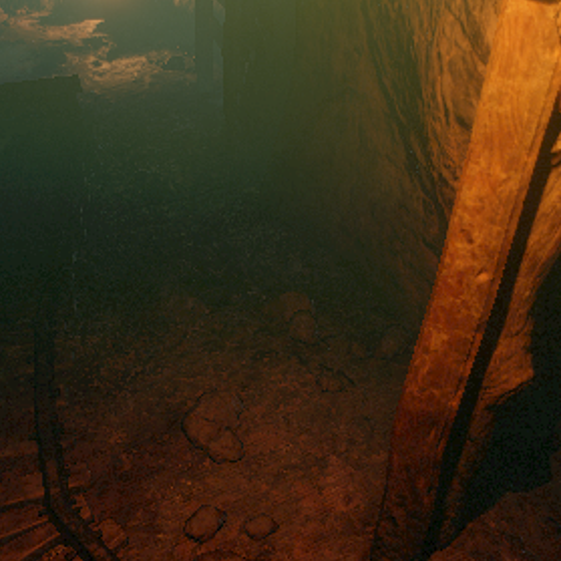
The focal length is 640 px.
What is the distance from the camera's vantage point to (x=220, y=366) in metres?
4.72

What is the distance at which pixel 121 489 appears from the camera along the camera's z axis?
3.89 meters

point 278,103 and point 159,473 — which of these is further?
point 278,103

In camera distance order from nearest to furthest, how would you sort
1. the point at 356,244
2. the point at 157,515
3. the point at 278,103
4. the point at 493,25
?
the point at 493,25 → the point at 157,515 → the point at 356,244 → the point at 278,103

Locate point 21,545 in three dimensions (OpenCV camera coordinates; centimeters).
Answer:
(-152, 156, 347)

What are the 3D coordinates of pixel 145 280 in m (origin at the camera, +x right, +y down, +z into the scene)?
(-1.29, 0.02, 5.93)

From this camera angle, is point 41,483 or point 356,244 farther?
point 356,244

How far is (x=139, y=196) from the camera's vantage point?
7.28 m

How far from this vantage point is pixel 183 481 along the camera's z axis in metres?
4.00

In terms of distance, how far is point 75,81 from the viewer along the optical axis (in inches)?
311

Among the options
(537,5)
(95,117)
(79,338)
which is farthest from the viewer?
(95,117)

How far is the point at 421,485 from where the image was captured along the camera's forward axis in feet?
10.1

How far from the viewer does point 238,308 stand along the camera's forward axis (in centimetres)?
549

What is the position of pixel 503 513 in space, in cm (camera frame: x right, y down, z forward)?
(131, 142, 397)

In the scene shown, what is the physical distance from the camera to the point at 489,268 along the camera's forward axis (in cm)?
238

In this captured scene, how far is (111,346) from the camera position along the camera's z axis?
5079mm

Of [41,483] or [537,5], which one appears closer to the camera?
[537,5]

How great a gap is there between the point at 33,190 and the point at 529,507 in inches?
230

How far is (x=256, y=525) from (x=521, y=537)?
1.54 m

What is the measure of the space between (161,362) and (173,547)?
1.57m

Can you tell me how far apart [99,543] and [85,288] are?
2842 millimetres

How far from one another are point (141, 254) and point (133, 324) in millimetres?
1041

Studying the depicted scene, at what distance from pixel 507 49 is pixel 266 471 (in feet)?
9.46
